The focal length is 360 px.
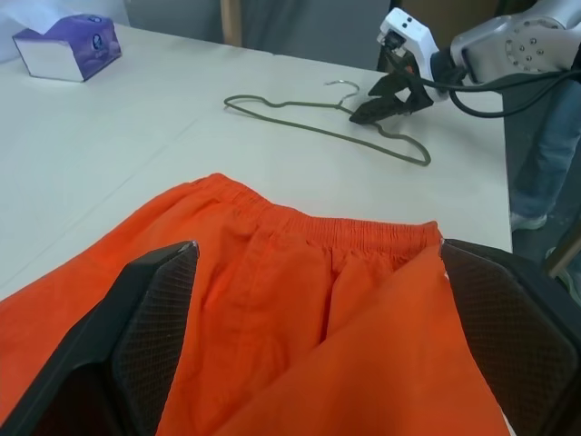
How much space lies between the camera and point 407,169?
0.40 meters

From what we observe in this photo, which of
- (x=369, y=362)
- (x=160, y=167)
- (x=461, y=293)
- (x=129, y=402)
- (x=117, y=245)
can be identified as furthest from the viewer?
(x=160, y=167)

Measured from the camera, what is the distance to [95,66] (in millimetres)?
555

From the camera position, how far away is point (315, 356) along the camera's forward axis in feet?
0.67

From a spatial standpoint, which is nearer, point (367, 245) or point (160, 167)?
point (367, 245)

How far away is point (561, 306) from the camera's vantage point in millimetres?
63

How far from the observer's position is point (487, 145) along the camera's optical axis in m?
0.44

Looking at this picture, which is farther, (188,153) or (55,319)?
(188,153)

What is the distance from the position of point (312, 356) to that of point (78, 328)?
0.529 ft

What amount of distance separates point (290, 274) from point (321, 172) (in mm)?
168

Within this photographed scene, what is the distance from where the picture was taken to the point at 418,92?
1.341 ft

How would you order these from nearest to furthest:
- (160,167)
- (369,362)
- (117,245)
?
(369,362)
(117,245)
(160,167)

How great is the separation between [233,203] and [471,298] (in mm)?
224

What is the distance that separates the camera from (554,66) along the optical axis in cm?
32.9

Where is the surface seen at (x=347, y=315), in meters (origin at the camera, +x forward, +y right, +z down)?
(0.233, 0.037, 0.062)

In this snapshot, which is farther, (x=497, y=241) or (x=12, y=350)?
(x=497, y=241)

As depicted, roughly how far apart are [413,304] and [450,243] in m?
0.13

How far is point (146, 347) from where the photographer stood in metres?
0.07

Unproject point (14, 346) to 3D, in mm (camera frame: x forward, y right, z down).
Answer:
(226, -177, 81)

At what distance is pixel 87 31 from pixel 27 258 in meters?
0.40

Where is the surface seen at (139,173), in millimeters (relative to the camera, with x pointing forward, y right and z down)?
(384, -163, -50)

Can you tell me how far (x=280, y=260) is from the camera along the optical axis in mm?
262

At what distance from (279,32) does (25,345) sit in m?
0.76
